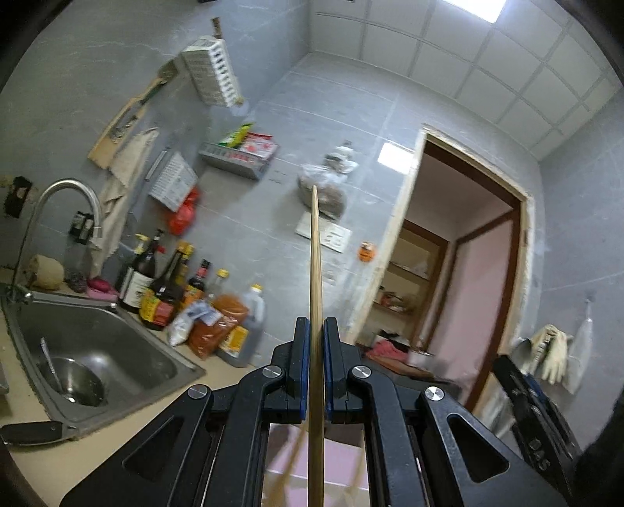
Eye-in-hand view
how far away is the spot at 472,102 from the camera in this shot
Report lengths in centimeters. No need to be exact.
90 cm

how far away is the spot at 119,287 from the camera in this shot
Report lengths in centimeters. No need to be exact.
57 cm

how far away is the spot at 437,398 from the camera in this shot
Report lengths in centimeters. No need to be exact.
6 cm

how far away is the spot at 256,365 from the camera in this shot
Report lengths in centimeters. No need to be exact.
72 cm

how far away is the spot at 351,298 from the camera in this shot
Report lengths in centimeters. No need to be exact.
77 cm

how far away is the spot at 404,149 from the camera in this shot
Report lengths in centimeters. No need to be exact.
90 cm

